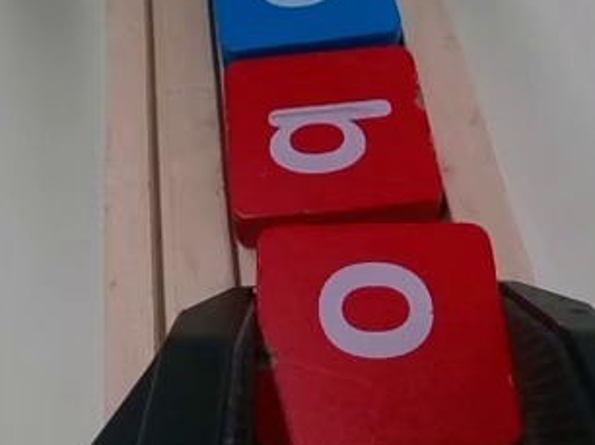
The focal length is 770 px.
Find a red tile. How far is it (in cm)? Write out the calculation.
Location: (380, 317)
Endpoints: (267, 348), (508, 348)
Span in the image = 508 − 267 = 241 px
Real span ≈ 2.8 cm
Depth = focal length × real span / span in the image = 770 × 2.8 / 241 = 8.9 cm
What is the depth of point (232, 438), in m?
0.07
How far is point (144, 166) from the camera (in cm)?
12.2
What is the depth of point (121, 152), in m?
0.12
